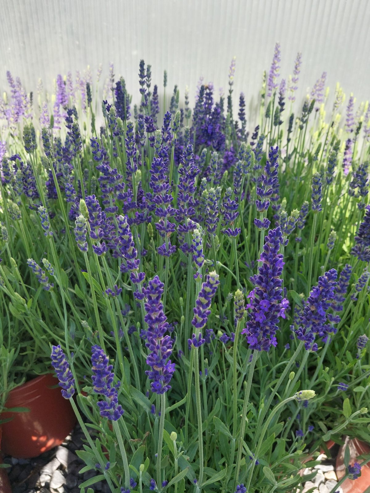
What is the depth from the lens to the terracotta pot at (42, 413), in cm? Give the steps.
Opposite edges: (1, 449), (74, 413)
Actual size parallel to the image plane ≈ 8.4 cm
Apparent size = √((74 − 1)² + (449 − 413)²) = 81 px
Focal length ≈ 390 px
Distance = focal length × actual size / apparent size = 390 × 8.4 / 81 = 40.4 cm
